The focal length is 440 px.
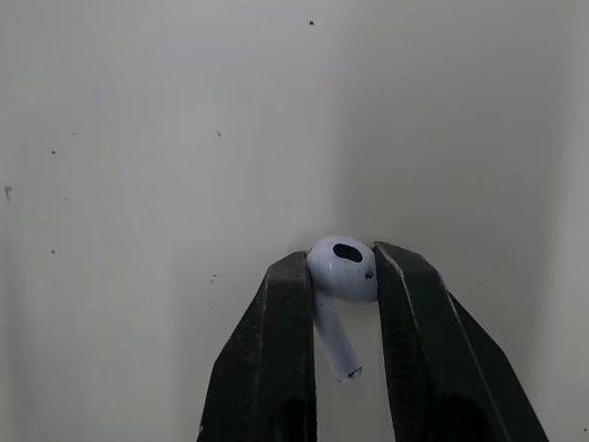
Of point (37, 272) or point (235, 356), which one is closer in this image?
point (235, 356)

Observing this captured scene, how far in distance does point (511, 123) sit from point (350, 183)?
0.038 meters

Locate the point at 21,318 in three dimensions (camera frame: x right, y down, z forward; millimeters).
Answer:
(-69, 25, 111)

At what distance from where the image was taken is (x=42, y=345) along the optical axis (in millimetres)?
113

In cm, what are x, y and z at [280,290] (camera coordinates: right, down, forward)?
(-0.2, 1.2, 7.6)

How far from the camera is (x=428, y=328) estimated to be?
0.067 m

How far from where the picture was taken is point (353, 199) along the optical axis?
3.91 inches

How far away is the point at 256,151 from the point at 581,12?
0.075 metres

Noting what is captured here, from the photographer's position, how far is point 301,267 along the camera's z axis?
0.083m

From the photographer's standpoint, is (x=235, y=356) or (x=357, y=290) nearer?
(x=235, y=356)

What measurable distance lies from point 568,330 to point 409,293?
0.189 ft

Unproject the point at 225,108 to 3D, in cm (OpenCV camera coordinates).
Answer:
(-1.5, -2.4, 9.6)

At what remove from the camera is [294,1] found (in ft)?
0.302

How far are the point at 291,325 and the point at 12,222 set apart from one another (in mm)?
79

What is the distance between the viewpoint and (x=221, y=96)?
9.6cm

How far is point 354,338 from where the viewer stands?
0.102 meters

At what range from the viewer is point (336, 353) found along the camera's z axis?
0.098m

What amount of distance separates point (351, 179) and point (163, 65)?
0.048 m

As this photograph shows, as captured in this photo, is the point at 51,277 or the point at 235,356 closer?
the point at 235,356

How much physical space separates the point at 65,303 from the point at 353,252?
2.86 inches

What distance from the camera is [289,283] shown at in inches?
3.05
